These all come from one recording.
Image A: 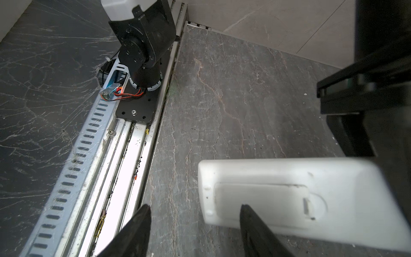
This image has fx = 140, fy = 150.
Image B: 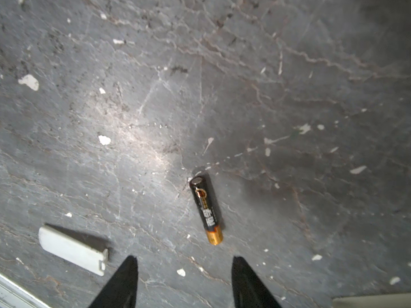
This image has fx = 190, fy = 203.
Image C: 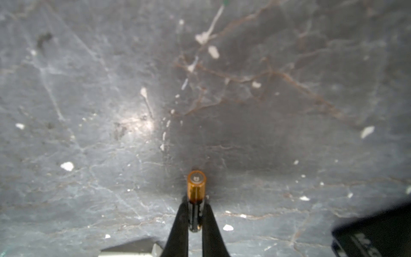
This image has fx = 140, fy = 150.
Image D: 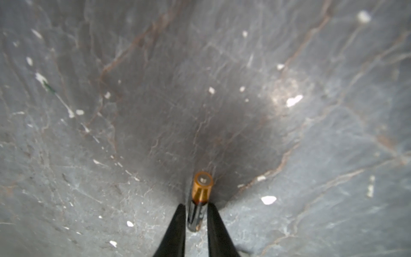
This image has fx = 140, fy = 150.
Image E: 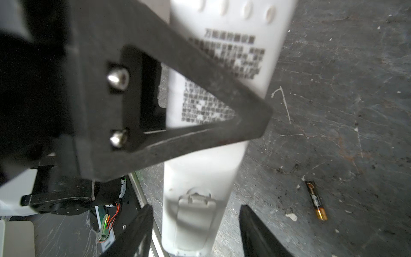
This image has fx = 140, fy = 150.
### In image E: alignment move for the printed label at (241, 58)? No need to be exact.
Right 0.02 meters, up 0.08 meters

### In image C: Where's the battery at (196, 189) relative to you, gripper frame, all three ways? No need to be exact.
Right 0.00 meters, up 0.02 meters, back 0.00 meters

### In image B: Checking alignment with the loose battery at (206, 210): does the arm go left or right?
Right

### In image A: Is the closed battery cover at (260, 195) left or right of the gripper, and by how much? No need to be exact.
Right 0.04 meters

